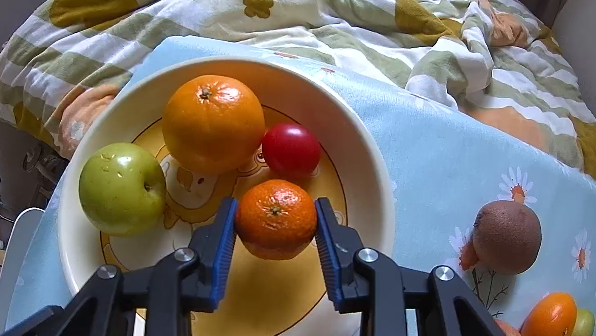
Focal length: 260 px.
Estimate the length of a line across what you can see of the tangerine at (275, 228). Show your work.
True span ~ 3.7 cm
Edges: (272, 260), (280, 179)
Span in the image = sqrt((280 - 272)**2 + (260 - 179)**2) = 81 px
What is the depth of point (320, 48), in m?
0.445
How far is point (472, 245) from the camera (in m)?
0.130
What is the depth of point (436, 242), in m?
0.136
